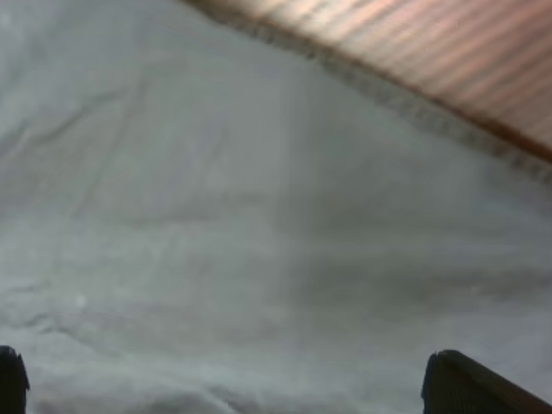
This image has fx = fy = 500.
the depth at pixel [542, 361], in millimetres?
I'd say 227 mm.
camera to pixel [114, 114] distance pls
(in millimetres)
The depth is 237 mm.
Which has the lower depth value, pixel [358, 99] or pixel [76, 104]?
pixel [358, 99]
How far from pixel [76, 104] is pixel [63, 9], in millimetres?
Approximately 45 mm.
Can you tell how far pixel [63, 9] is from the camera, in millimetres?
224 mm from the camera.
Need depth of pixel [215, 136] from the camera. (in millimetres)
228 mm.
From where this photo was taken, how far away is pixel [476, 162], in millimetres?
Depth: 204 mm.
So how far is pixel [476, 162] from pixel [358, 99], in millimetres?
53 mm
